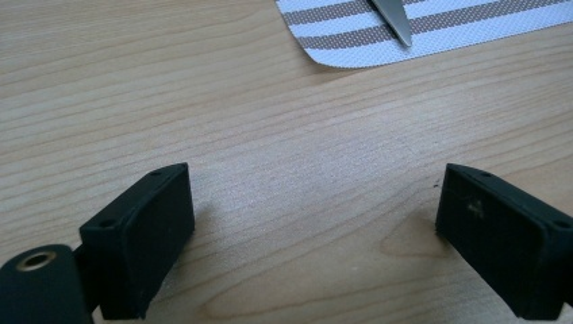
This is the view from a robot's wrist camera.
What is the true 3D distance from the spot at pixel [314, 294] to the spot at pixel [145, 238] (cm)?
I'd say 5 centimeters.
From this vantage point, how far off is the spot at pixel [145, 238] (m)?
About 0.07 meters from the camera.
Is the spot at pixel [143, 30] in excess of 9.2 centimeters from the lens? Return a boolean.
True
